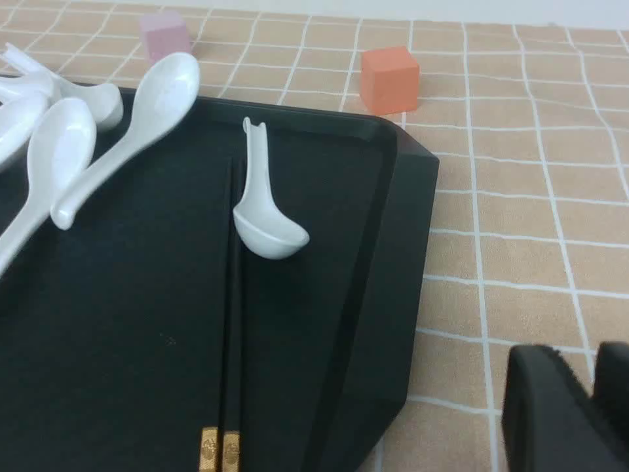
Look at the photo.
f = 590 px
### I want to know how far pixel (366, 415) is from the camera.
1: 43.3 cm
2: 10.2 cm
3: 21.0 cm
3: 21.0 cm

### What is the Euclidean distance between pixel (580, 82) and pixel (366, 415)?
1: 67.6 cm
2: 34.2 cm
2: 34.2 cm

### how far away is pixel (580, 82) from the camera in this shot
1: 84.8 cm
2: 44.1 cm
2: 44.1 cm

### Which one is closer to the lens, pixel (494, 288) or pixel (397, 78), in this image?
1: pixel (494, 288)
2: pixel (397, 78)
1: pixel (494, 288)

### At what distance from the camera does pixel (170, 297) appear?
1: 73.4 cm
2: 28.2 cm
3: 45.5 cm
4: 118.4 cm
2: 28.2 cm

### Find the depth of pixel (284, 120).
1: 38.7 cm
2: 78.4 cm
3: 158.7 cm
4: 321.2 cm
1: 38.7 cm

